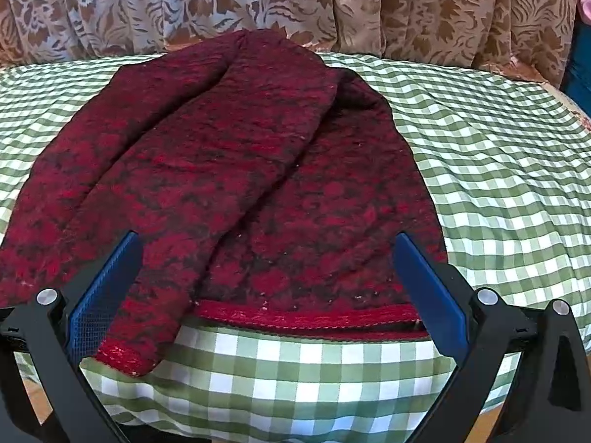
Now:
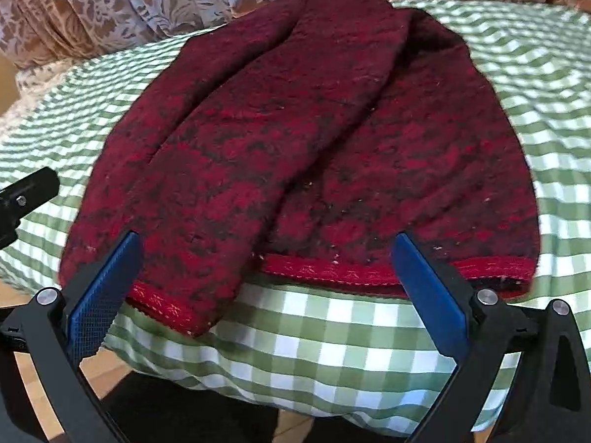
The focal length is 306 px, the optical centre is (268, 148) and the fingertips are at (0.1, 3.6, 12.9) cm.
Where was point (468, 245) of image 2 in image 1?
[385, 294]
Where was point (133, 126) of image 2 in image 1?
[65, 158]
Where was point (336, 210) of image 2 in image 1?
[263, 261]
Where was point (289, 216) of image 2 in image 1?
[222, 265]
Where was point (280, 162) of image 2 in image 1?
[214, 215]
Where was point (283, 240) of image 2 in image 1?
[216, 288]
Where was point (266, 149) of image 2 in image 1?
[200, 201]
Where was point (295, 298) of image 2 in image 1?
[227, 340]
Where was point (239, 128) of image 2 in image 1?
[173, 176]
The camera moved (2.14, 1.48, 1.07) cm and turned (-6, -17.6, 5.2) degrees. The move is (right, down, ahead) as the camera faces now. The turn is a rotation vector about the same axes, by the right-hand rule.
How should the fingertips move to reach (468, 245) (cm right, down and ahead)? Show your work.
Same point in image 1: (385, 294)
Lens distortion: too large to triangulate
Estimated depth ≈ 13.9 cm
Right of the camera ≈ 11.3 cm
Down from the camera ≈ 5.5 cm
From the fingertips = (right, down, depth) - fingertips = (11.3, 5.5, 13.9) - (0.1, 3.6, 12.9) = (11.2, 1.9, 1.0) cm
Would closing now pinch that exact spot? no
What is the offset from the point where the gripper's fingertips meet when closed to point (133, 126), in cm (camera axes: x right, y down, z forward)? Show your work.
Same point in image 1: (65, 158)
Lens distortion: too large to triangulate
Estimated depth ≈ 25.2 cm
Right of the camera ≈ -11.9 cm
Down from the camera ≈ -1.9 cm
From the fingertips = (right, down, depth) - fingertips = (-11.9, -1.9, 25.2) - (0.1, 3.6, 12.9) = (-12.0, -5.5, 12.3) cm
Would closing now pinch that exact spot? no
